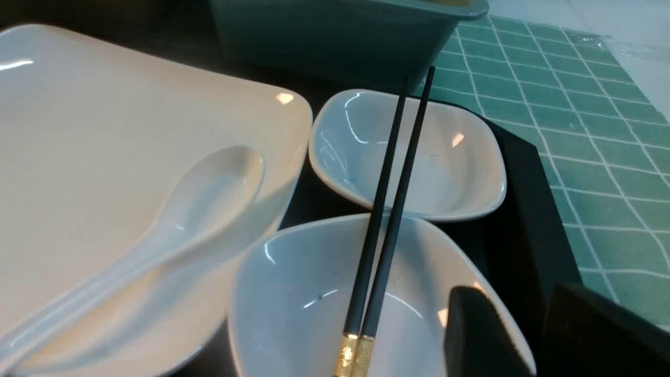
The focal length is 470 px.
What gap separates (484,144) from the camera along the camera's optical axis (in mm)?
333

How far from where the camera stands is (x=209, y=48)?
40.1 cm

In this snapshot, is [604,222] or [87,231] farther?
[604,222]

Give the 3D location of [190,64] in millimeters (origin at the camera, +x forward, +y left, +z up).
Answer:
(379, 123, 106)

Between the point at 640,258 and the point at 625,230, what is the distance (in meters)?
0.027

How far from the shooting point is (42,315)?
0.211 meters

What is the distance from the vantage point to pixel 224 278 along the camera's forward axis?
247 millimetres

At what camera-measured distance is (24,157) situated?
0.948ft

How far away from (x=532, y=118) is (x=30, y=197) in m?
0.392

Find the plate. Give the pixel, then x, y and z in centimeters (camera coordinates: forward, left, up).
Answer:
(104, 130), at (31.9, 16.0, 4.4)

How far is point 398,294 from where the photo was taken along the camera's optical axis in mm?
260

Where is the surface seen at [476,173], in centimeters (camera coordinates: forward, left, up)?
(32.3, -8.9, 1.6)

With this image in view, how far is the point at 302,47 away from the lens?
0.370 metres

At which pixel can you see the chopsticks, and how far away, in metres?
[396,209], 0.266 metres

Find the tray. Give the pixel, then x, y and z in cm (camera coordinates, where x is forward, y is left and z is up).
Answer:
(523, 209), at (28.5, -10.7, -0.7)

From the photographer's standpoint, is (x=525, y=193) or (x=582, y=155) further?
(x=582, y=155)

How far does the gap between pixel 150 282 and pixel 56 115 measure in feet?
0.526

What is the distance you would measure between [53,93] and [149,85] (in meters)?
0.065

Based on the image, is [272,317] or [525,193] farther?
[525,193]

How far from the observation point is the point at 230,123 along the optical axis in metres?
0.348
